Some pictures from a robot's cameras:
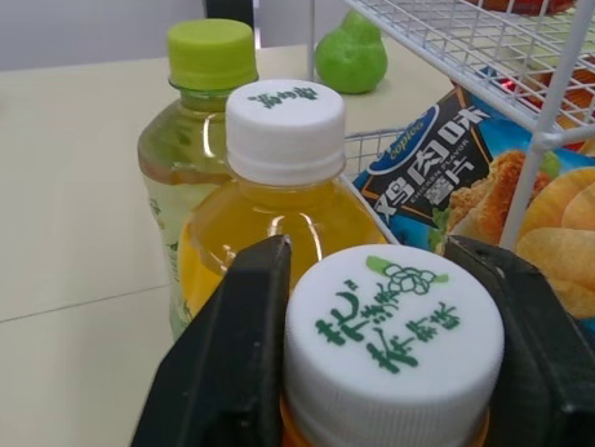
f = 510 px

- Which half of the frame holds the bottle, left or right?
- Left
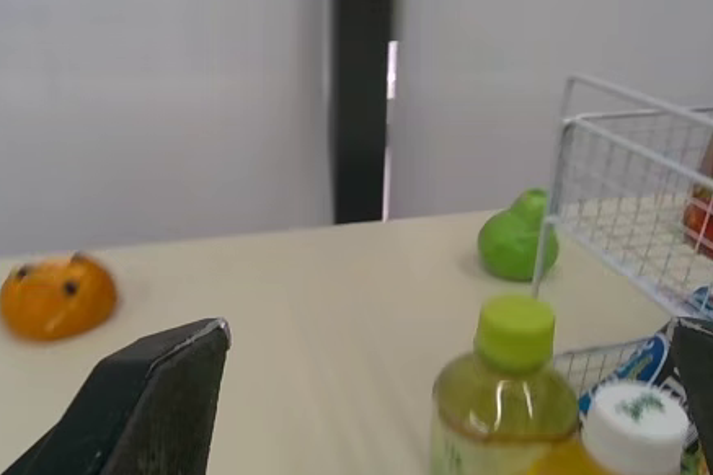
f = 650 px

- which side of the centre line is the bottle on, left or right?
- Right
